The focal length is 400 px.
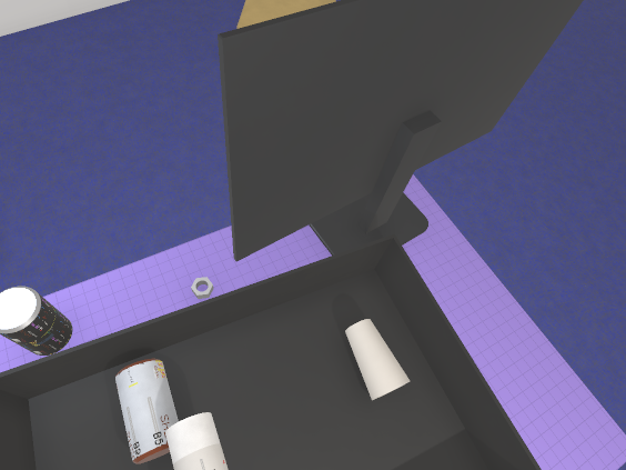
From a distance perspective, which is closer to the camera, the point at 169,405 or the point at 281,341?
the point at 169,405

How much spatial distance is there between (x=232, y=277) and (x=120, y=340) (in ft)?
0.732

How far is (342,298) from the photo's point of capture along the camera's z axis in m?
0.720

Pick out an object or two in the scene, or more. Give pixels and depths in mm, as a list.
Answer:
- can (29,320): 515 mm
- nut (200,282): 691 mm
- cup (375,359): 611 mm

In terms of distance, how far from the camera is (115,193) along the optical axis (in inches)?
71.01

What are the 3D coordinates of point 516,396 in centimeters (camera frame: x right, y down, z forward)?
(33.7, 26.7, 67.7)

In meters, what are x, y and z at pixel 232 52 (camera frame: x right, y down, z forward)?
(-0.063, -0.142, 0.310)

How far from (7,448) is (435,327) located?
0.593 m

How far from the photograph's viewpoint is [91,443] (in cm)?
55.4

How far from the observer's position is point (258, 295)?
61.5cm

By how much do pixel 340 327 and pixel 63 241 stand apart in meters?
1.461

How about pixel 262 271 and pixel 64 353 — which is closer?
pixel 64 353

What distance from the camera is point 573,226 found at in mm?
2073

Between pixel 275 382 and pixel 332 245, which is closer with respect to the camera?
pixel 275 382

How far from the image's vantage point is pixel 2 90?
6.647 ft

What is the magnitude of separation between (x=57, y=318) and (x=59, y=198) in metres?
1.429

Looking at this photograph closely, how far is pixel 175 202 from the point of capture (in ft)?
5.981

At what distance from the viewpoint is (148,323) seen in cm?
53.4
